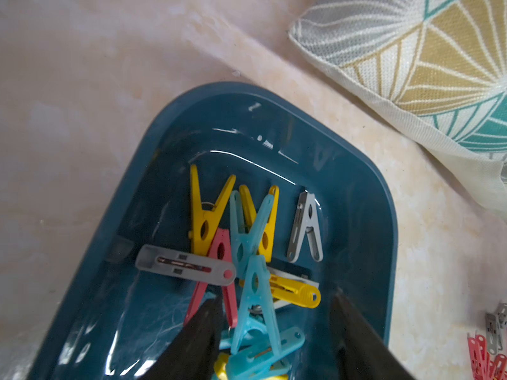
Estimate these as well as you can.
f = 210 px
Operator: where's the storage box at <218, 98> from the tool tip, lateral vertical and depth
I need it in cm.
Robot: 2.7 to the left / 7.8 up / 4.4 forward
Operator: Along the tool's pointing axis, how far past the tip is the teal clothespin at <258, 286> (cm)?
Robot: 3.2
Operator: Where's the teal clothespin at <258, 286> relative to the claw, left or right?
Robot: left
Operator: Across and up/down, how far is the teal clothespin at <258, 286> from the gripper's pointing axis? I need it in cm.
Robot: 1.1 to the left / 2.5 down
